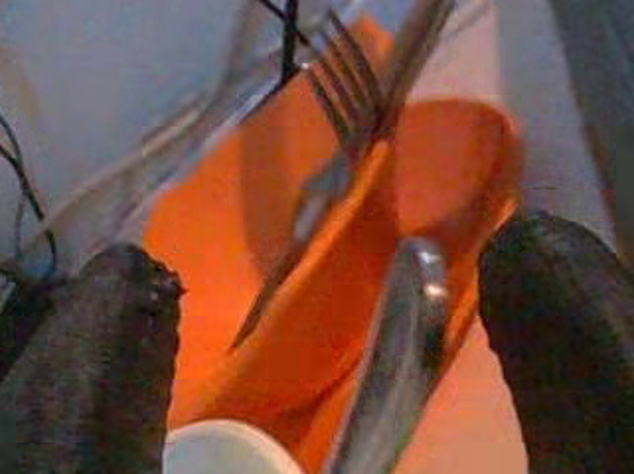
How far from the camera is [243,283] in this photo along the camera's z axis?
1.167 feet

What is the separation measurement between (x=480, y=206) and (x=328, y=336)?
7.0 centimetres

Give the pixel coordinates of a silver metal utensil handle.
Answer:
(370, 441)

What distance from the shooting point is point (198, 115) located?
491 millimetres

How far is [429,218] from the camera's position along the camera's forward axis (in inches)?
11.43

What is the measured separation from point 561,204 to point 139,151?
0.326m

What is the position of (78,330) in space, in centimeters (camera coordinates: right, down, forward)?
(-2.5, 1.0, 8.1)

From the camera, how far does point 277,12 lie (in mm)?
427

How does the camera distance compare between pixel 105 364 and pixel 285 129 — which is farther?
pixel 285 129

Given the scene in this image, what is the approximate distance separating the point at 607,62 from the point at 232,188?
6.81 inches

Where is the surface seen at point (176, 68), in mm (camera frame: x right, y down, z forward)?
(-86, -102, 473)

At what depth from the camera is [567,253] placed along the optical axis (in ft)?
0.290

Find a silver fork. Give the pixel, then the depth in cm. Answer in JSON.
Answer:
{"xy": [364, 111], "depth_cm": 23.4}

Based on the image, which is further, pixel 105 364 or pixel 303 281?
pixel 303 281

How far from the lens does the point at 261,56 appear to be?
455mm

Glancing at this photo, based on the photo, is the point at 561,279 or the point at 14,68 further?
the point at 14,68

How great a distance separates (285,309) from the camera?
213 millimetres

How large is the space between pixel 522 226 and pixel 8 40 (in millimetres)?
462

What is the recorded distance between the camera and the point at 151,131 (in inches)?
19.94
